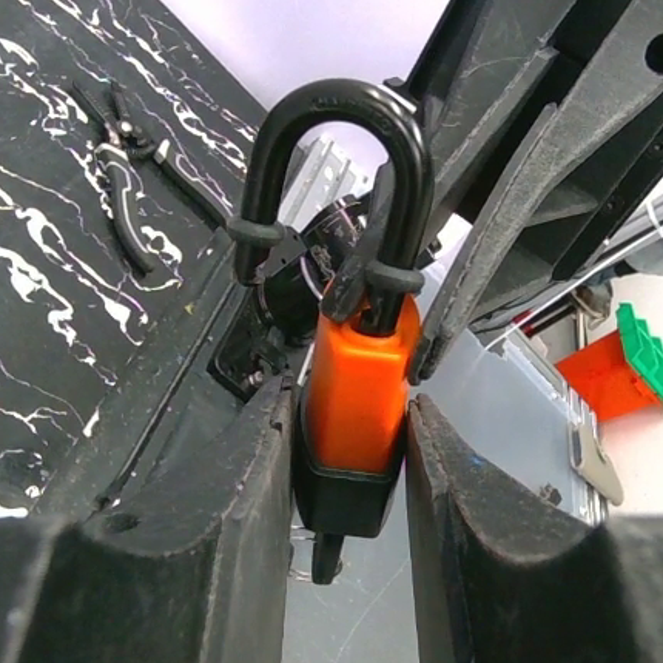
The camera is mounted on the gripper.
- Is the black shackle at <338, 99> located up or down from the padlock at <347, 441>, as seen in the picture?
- up
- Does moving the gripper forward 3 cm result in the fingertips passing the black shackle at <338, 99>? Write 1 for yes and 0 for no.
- 1
